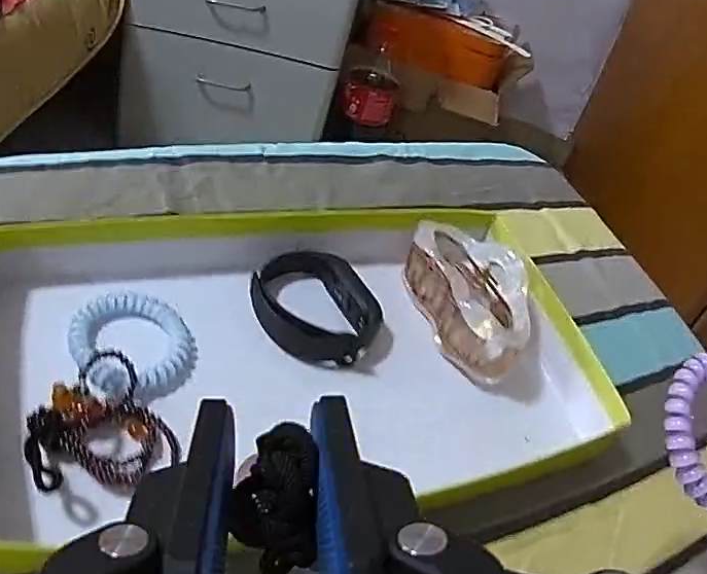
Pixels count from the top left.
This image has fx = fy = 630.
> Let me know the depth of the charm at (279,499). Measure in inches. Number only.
4.3
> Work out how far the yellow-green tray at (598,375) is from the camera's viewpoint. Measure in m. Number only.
0.297
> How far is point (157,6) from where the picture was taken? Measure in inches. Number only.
37.2
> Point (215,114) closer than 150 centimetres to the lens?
yep
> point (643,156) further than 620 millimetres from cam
yep
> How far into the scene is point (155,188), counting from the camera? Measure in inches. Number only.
13.5
